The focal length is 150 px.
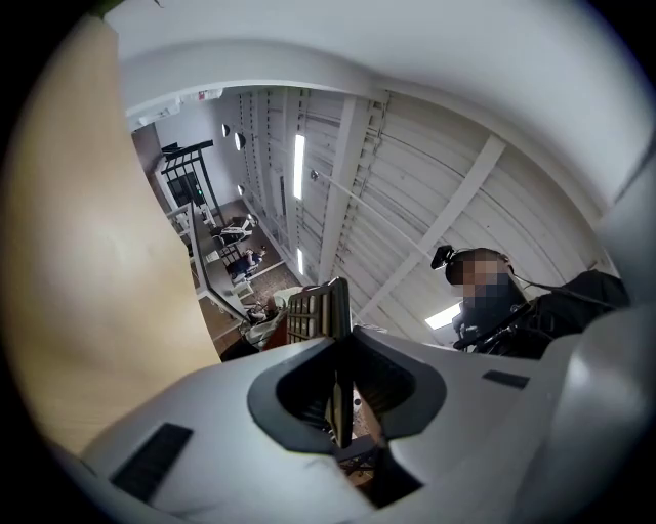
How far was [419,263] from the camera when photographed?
7.305ft

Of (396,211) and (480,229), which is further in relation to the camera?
(396,211)

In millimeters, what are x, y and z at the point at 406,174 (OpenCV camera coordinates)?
(880, -1093, 1835)

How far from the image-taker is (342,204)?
2.757 metres

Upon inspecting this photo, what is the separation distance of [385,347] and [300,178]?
301.5 centimetres

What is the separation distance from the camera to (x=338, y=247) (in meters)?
3.595

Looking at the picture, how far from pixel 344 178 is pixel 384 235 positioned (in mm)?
1147

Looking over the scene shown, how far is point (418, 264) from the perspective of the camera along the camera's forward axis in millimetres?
2250

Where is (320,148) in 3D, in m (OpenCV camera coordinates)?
(-0.389, -2.112, 2.670)

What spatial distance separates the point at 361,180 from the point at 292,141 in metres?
2.011

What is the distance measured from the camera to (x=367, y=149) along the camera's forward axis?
2065 millimetres

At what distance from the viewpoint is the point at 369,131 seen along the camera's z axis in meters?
1.874

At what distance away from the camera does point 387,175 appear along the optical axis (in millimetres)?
2038

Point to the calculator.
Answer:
(314,313)

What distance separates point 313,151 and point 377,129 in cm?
155.9

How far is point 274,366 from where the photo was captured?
61 millimetres

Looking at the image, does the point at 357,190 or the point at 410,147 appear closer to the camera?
the point at 410,147

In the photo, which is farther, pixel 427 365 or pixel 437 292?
pixel 437 292
